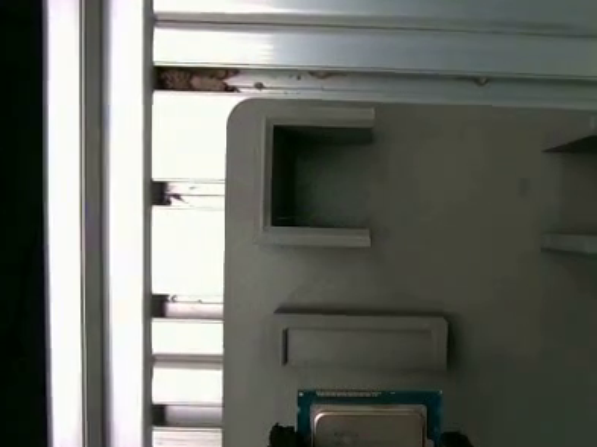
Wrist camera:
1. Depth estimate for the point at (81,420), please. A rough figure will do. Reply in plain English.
It's roughly 217 mm from the lens.
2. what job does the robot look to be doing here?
Handling a CPU over a fixture.
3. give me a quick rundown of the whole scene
A grey plate with rounded corners and raised bracket-like features sits on a slotted, silvery metal surface. A processor with a green board and metal lid is at the bottom edge, between dark gripper tips. The far left of the view is almost black.
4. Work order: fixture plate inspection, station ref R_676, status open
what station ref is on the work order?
The station ref is R_676.
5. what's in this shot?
A wrist camera view of a grey fixture plate with raised holders on a slotted metal surface, with a CPU at the bottom edge.
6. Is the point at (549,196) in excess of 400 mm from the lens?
No
